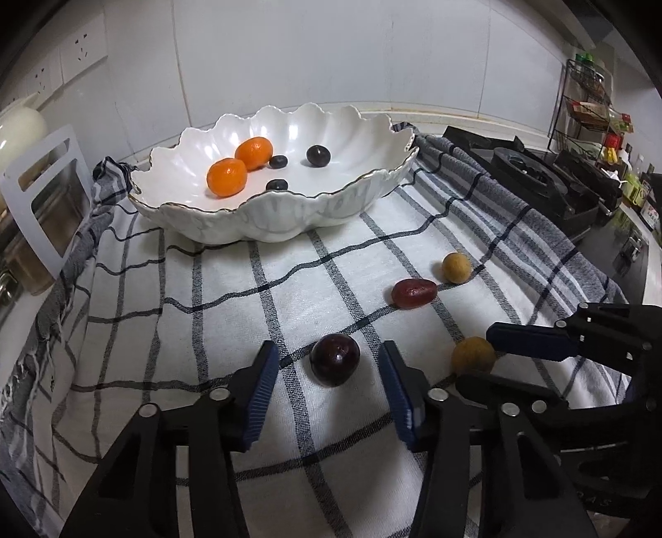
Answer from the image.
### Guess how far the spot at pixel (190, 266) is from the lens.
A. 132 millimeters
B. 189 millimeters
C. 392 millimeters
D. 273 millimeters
B

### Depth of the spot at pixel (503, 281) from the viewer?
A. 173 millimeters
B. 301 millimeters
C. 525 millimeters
A

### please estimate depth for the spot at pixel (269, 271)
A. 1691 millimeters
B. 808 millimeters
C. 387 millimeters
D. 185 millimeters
D

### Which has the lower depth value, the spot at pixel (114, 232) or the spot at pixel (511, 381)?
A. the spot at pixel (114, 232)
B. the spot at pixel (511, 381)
B

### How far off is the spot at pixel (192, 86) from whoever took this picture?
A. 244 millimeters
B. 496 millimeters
A

